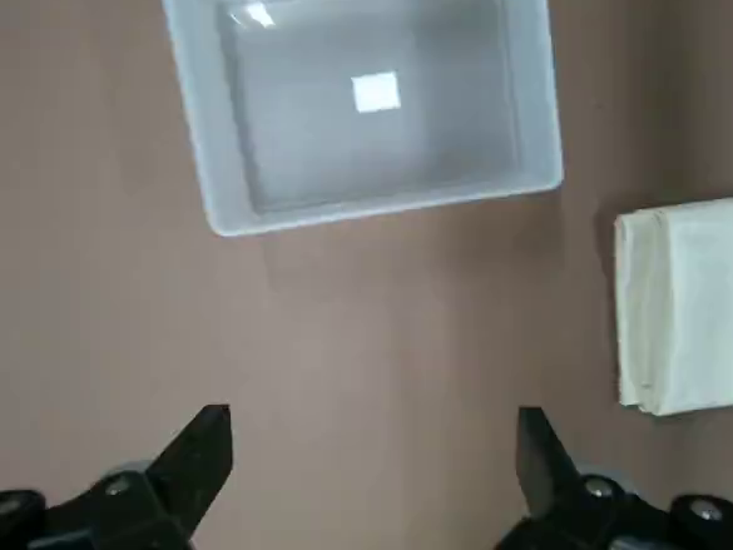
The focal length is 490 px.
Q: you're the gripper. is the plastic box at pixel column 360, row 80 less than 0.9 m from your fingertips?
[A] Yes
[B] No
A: [A] Yes
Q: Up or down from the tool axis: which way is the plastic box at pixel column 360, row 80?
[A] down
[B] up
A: [B] up
